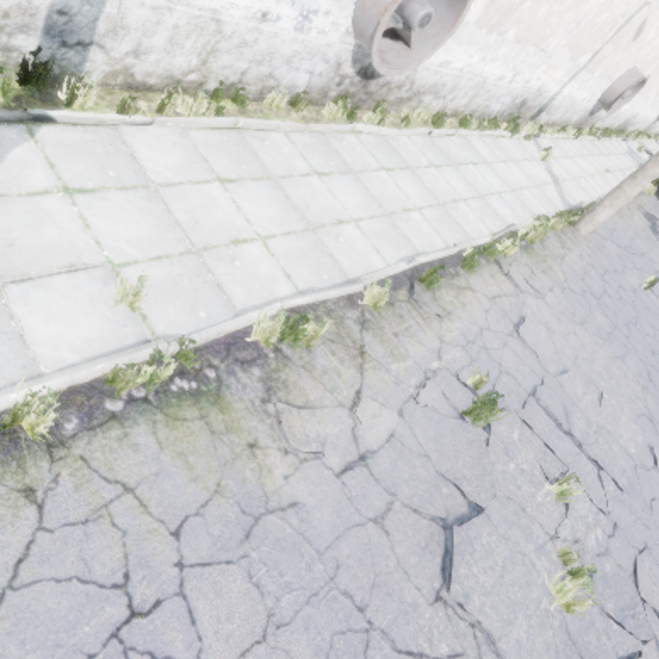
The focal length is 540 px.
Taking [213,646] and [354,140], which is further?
[354,140]

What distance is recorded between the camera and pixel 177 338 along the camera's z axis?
5.34 metres

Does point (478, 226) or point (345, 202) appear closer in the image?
point (345, 202)

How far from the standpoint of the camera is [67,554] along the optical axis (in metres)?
3.95

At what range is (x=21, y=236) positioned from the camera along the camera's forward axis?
4.98 metres

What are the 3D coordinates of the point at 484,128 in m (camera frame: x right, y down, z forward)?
(4.63, -6.02, 15.26)

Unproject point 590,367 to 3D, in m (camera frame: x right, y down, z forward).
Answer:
(4.81, 0.64, 9.93)

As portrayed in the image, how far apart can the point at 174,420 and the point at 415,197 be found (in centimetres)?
676

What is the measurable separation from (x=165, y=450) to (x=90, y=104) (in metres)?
4.19

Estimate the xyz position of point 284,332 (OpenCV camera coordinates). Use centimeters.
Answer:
(-47, -1, 598)

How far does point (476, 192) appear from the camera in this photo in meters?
11.9

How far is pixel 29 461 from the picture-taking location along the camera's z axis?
4.11 m

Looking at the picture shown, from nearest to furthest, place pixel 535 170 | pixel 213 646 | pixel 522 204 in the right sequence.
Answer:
pixel 213 646, pixel 522 204, pixel 535 170

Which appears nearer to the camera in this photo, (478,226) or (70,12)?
(70,12)

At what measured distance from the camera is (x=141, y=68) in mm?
6856

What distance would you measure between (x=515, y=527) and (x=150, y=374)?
4389 mm

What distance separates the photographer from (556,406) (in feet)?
27.3

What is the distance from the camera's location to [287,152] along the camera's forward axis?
27.6 feet

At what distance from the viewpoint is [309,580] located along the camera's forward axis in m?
4.78

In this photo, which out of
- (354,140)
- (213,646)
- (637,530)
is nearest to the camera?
(213,646)

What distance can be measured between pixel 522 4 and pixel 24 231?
37.1ft

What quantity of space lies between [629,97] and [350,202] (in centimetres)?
2062

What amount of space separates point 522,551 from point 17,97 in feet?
24.6
